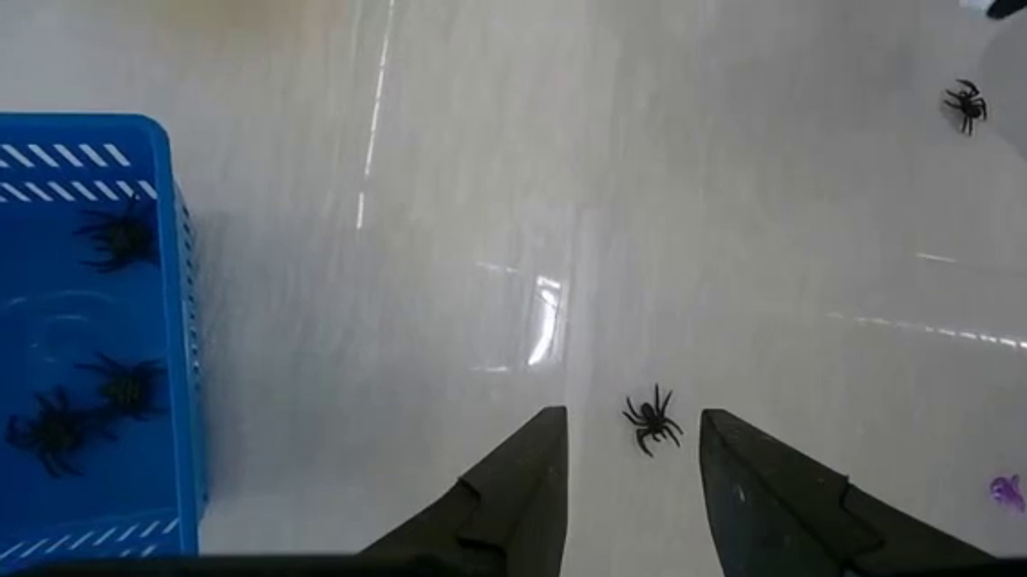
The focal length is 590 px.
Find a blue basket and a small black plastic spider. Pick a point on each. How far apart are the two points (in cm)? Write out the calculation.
Blue basket: pixel (82, 161), depth ≈ 20.4 cm
Small black plastic spider: pixel (122, 236), depth ≈ 23.2 cm
Gap across the image ≈ 2.3 cm
Depth gap = 23.2 - 20.4 = 2.8 cm
Total distance = √(gap across the image² + depth gap²) = √(2.3² + 2.8²) = 3.6 cm
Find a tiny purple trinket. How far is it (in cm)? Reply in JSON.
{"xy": [1006, 485], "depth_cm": 35.1}
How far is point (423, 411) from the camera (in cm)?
26.4
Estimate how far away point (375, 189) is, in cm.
26.5
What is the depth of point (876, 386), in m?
0.331
